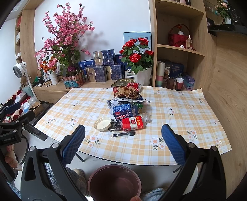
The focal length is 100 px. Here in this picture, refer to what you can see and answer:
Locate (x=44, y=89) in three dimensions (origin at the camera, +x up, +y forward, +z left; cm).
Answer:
(15.2, 106.0, 119.7)

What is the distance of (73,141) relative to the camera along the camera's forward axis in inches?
3.11

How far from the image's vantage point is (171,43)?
70.1 centimetres

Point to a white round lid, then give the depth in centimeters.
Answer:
(103, 124), 45.4 centimeters

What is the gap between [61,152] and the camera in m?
0.06

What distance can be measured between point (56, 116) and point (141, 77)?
2.255ft

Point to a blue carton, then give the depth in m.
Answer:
[123, 111], 0.414 m

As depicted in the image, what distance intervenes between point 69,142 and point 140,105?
38.3cm

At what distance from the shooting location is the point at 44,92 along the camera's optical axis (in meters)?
1.09

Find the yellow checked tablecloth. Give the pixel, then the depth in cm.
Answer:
(177,117), 45.6 cm

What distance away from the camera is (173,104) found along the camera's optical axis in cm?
55.9

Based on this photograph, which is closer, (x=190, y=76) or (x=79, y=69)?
(x=190, y=76)

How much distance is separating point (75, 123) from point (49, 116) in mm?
251

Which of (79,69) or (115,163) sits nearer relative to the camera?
(115,163)

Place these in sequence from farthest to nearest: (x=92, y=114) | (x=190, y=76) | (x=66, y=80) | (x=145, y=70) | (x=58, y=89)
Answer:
1. (x=58, y=89)
2. (x=66, y=80)
3. (x=190, y=76)
4. (x=145, y=70)
5. (x=92, y=114)

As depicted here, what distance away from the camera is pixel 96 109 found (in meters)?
0.56

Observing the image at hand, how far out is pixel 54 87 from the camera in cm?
104.6

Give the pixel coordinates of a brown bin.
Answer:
(115, 182)

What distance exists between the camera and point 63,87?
0.99m

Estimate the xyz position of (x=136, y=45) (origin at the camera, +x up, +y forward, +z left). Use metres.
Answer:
(0.460, 0.716, -0.104)

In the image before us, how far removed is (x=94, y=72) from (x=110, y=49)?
0.29m

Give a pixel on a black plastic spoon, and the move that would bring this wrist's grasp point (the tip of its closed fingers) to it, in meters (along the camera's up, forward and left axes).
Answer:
[123,134], offset (-0.118, 0.274, 0.001)

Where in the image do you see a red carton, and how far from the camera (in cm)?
(133, 123), 40.5 cm
